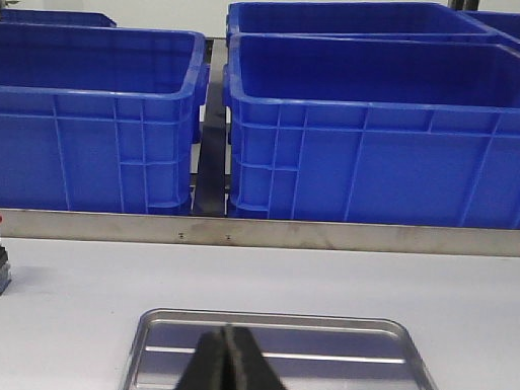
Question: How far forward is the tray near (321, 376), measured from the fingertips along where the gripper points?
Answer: 23.2cm.

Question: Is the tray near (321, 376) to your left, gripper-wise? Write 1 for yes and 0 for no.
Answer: 0

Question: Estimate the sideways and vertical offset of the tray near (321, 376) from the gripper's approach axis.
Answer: Right 7.8cm / down 17.4cm.

